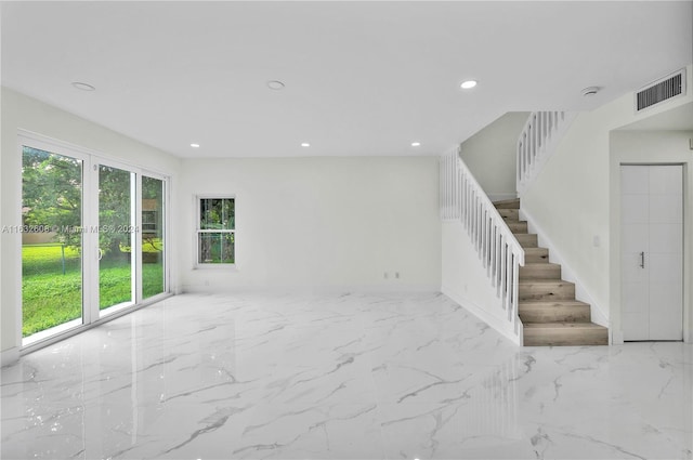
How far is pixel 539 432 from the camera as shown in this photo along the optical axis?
1.99 metres

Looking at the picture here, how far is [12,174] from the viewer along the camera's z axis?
3.01 metres

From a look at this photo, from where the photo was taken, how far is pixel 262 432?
1984mm

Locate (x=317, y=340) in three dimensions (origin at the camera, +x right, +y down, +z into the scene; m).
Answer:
(-0.31, 1.21, 3.54)

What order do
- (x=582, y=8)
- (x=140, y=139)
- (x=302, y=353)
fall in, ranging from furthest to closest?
(x=140, y=139) > (x=302, y=353) > (x=582, y=8)

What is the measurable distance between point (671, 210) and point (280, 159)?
547 cm

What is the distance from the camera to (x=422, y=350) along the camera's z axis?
10.6 feet

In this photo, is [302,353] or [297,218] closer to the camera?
[302,353]

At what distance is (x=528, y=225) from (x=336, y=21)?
13.7 feet

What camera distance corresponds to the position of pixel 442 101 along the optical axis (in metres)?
3.28

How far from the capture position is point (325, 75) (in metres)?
2.70

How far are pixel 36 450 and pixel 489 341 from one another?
145 inches

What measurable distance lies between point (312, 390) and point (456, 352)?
152 cm

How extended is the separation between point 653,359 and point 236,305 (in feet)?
16.4

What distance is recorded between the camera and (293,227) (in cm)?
601

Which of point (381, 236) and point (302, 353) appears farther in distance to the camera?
point (381, 236)

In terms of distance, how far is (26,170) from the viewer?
3287mm

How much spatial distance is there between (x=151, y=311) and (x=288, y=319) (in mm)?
2199

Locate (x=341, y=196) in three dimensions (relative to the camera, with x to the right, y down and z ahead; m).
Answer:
(-0.09, -0.62, 5.99)

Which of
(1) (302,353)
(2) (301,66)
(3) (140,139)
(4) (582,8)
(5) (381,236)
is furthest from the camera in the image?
(5) (381,236)

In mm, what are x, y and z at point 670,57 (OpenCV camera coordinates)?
(2441, -1296, 2434)

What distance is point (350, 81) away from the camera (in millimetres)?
2822

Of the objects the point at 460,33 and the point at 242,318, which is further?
the point at 242,318
